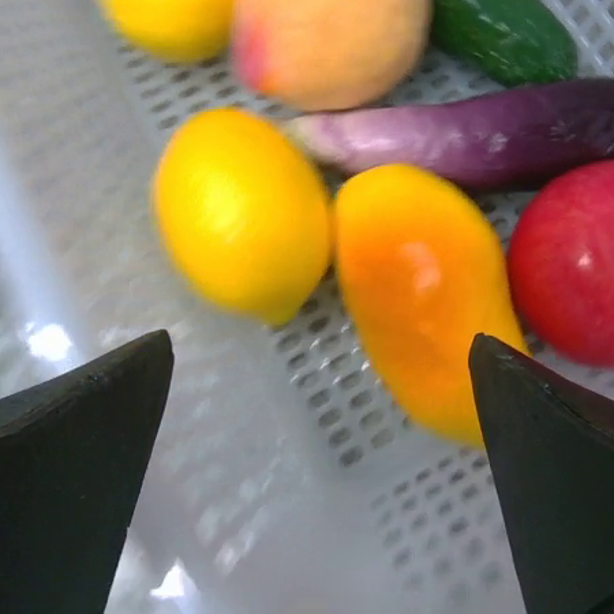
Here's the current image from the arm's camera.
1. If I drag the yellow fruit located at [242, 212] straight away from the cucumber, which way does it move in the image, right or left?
left
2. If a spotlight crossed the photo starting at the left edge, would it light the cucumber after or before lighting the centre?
after
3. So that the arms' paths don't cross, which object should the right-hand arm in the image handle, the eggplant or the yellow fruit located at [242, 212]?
the eggplant
